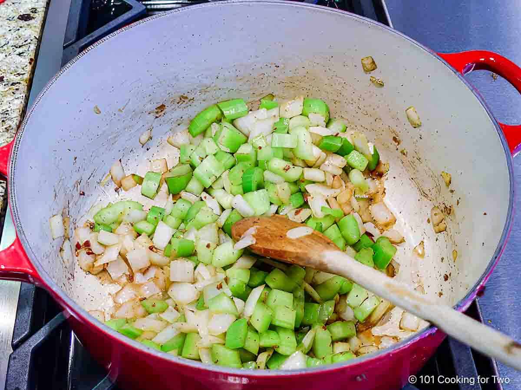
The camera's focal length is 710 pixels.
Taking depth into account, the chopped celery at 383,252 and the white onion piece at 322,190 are 6 centimetres apart.
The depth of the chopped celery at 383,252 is 46 centimetres.
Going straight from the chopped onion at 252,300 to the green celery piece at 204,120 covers 15 centimetres.
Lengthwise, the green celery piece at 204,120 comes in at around 3 centimetres.
